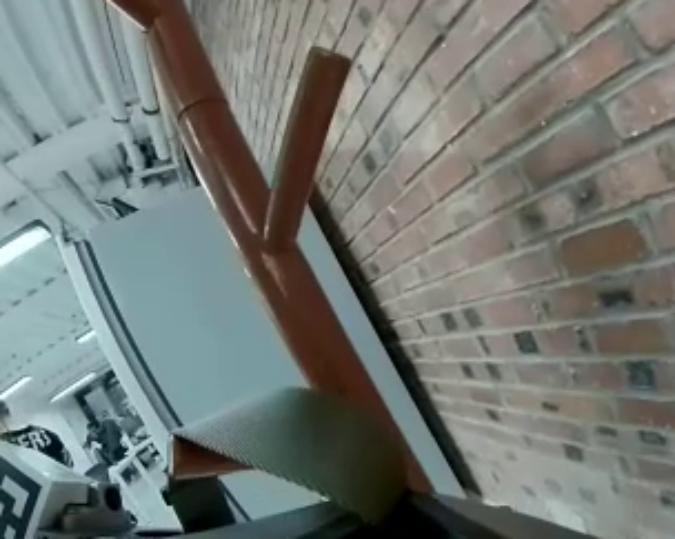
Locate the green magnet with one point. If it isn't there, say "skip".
skip

Point to a coat rack. If it isn't there, say "skip".
(234, 158)

